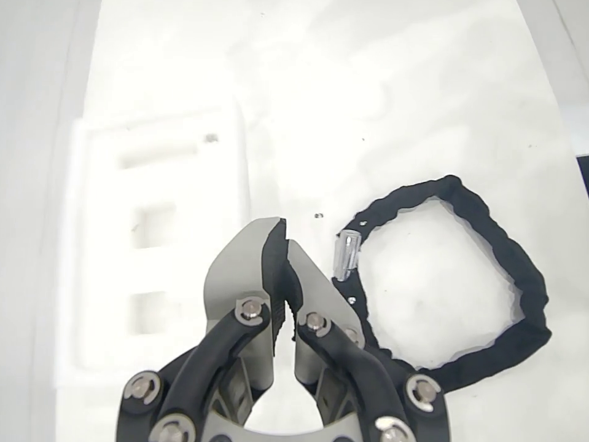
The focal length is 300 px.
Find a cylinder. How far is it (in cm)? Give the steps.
Location: (348, 255)
Edges: (345, 280), (349, 229)
Apparent size = √((349 − 345)² + (280 − 229)²) = 51 px
Physical size ≈ 4.8 cm
Depth = focal length × physical size ÷ apparent size = 300 × 4.8 ÷ 51 = 28.2 cm
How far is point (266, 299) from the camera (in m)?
0.10
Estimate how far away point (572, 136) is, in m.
0.56
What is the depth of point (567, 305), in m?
0.27
